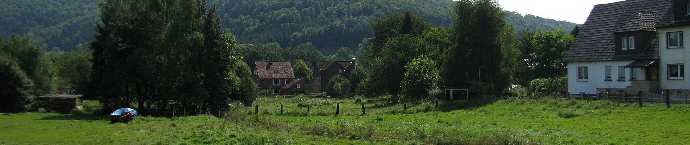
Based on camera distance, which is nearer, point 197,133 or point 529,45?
point 197,133

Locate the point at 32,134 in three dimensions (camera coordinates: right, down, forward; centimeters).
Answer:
(-1393, 278, 2503)

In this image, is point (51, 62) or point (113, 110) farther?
point (51, 62)

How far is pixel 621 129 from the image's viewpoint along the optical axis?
2400 centimetres

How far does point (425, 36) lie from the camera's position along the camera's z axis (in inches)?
2616

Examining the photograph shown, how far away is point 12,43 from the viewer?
53.7 meters

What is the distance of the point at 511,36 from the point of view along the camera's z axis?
54.9 m

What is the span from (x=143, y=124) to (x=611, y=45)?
3279 centimetres

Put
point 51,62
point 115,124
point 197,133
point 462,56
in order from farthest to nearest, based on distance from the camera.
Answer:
point 51,62
point 462,56
point 115,124
point 197,133

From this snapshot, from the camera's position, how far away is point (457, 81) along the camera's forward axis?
1955 inches

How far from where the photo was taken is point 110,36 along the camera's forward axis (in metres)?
41.1

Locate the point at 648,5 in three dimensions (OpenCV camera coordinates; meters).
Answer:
(22.75, -5.02, 42.00)

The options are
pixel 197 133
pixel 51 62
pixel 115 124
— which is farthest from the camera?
pixel 51 62

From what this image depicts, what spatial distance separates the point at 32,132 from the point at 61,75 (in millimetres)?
58250

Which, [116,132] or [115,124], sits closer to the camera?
[116,132]

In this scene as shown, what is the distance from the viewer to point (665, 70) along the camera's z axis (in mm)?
36375

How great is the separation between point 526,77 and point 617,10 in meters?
23.4

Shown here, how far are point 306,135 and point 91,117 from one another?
60.5ft

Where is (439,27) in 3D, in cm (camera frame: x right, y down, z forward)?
(1127, -541, 6656)

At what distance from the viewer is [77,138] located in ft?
79.8

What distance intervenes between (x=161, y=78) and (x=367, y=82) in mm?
27115

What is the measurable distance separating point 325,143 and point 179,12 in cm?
2285

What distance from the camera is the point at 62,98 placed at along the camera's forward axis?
4197 centimetres
